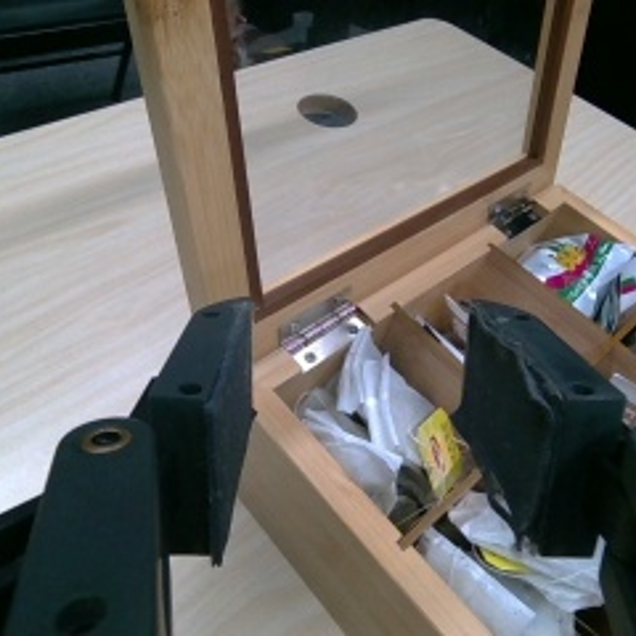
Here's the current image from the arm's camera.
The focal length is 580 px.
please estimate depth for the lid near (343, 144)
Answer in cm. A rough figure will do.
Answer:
21
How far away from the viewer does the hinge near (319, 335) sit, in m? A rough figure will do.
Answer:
0.23
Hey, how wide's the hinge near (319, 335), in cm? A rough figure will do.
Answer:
2
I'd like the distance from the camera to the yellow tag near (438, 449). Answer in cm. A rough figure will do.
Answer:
22
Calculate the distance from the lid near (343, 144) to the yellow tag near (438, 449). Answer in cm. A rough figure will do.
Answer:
12
